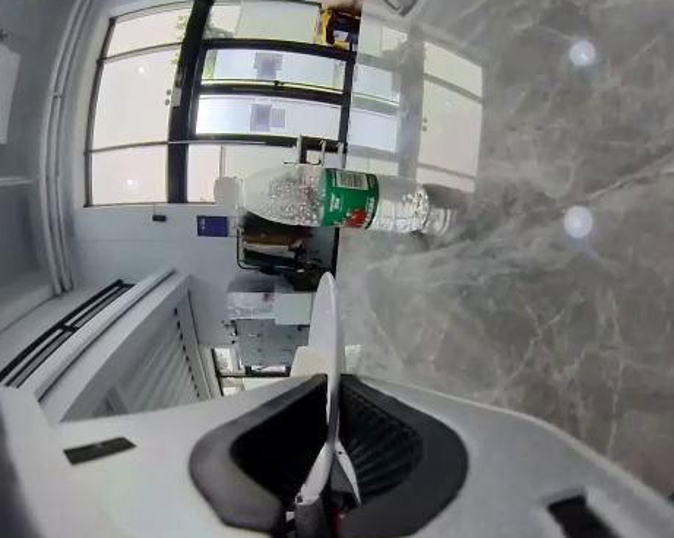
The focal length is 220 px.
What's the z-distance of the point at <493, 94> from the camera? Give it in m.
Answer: Approximately 0.14m
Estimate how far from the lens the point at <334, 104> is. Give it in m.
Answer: Approximately 2.90m
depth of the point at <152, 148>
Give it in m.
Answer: Approximately 2.52m
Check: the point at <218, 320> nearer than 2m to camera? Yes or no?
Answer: No
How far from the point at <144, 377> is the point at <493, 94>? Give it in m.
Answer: Approximately 3.47m
